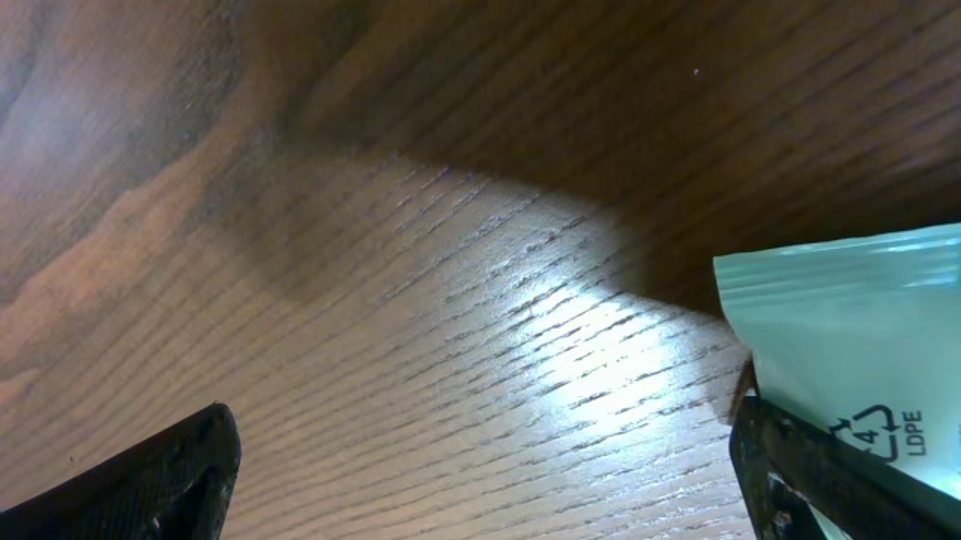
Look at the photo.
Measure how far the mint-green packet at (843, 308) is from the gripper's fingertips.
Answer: About 6.8 centimeters
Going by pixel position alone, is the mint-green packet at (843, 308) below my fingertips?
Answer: No
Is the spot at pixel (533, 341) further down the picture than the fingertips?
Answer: No
